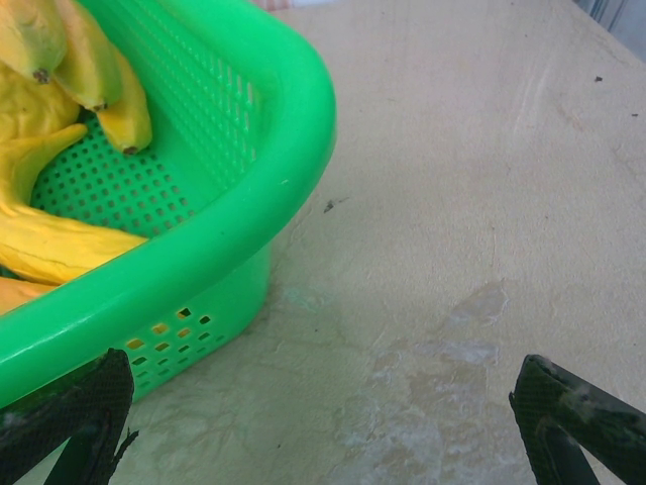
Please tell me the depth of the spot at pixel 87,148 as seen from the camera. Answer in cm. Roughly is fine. Roughly 23 cm
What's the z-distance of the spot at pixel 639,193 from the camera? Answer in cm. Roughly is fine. Roughly 19 cm
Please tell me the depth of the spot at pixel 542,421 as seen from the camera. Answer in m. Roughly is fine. Roughly 0.08 m
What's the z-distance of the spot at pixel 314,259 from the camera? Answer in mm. Roughly 189 mm
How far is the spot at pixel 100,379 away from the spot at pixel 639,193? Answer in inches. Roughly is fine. Roughly 9 in
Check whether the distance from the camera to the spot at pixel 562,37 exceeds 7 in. Yes
